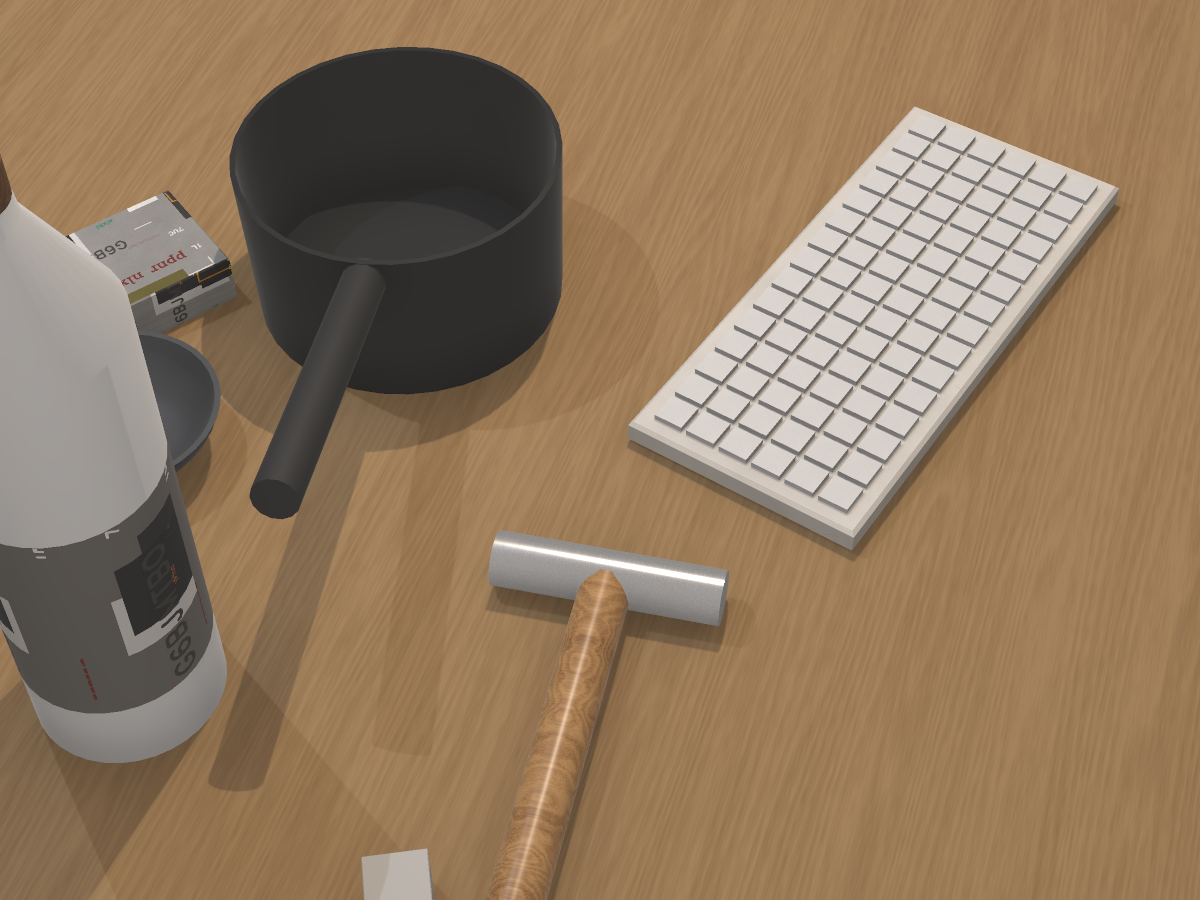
farther of the hammer at 579,677 and the keyboard at 874,325 - the keyboard
the surface at 466,854 distance from viewpoint - 0.844 m
measured depth of the surface at 1088,254 - 1.084 m
range to the pot at 390,196 - 1.116 m
the surface at 609,702 distance from lens - 0.894 m
camera depth of the surface at 218,680 - 0.890 m
the surface at 326,694 z distance from camera - 0.899 m
the surface at 1131,464 vs the surface at 414,854 depth delta - 0.171 m
